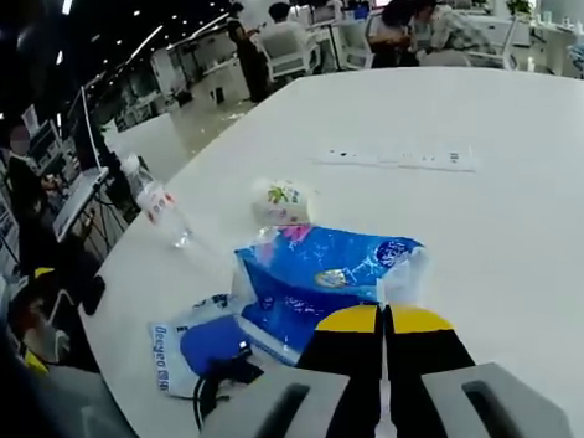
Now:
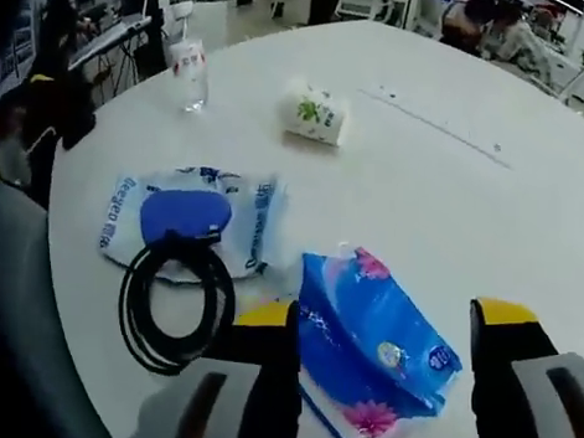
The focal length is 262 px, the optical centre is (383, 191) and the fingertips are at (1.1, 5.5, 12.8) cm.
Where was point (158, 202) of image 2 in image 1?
[191, 339]
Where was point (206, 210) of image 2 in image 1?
[231, 332]
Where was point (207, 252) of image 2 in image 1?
[246, 365]
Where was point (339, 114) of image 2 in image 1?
[303, 194]
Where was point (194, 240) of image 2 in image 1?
[232, 359]
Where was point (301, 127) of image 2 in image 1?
[273, 212]
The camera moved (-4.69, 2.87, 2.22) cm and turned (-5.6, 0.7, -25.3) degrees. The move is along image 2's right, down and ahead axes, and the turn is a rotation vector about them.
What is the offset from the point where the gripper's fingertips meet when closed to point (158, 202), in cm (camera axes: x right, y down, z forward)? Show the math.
Same point in image 1: (191, 339)
Lens distortion: too large to triangulate
Estimated depth ≈ 19.6 cm
Right of the camera ≈ -23.3 cm
Down from the camera ≈ 1.2 cm
Offset = (right, down, depth) − fingertips = (-23.3, 1.2, 19.6) − (1.1, 5.5, 12.8) = (-24.4, -4.3, 6.8) cm
Would the fingertips close on that exact spot? no
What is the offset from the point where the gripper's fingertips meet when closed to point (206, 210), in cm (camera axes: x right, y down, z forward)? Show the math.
Same point in image 1: (231, 332)
Lens distortion: too large to triangulate
Estimated depth ≈ 20.6 cm
Right of the camera ≈ -16.7 cm
Down from the camera ≈ 1.8 cm
Offset = (right, down, depth) − fingertips = (-16.7, 1.8, 20.6) − (1.1, 5.5, 12.8) = (-17.8, -3.7, 7.8) cm
Would the fingertips close on that exact spot? no
